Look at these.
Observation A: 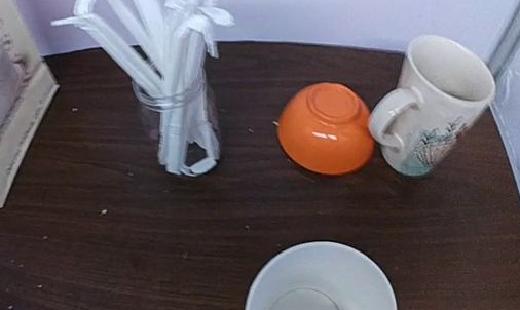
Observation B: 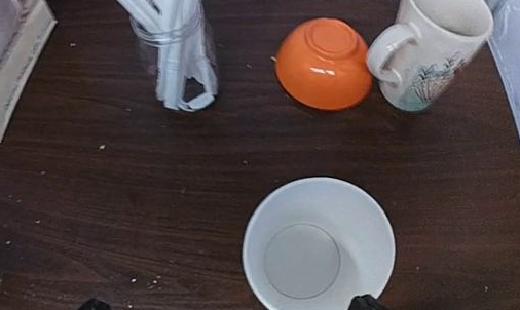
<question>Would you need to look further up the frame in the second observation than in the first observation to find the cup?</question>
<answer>yes</answer>
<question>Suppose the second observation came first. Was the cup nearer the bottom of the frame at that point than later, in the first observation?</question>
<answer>no</answer>
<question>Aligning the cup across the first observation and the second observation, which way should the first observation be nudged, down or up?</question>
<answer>up</answer>
